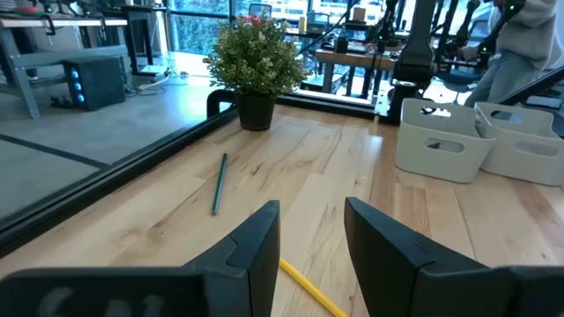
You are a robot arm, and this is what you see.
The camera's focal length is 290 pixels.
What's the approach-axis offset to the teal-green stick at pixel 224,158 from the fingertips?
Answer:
35.5 cm
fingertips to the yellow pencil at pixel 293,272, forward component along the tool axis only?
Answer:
13.0 cm
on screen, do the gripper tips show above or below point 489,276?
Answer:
Above
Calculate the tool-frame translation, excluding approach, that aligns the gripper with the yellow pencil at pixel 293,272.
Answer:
Left by 0.3 cm; down by 14.3 cm
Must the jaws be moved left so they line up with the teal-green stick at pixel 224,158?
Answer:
Yes
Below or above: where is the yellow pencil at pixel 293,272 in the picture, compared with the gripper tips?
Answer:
Below
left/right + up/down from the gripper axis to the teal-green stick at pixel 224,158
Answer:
Left by 11.3 cm; down by 10.4 cm
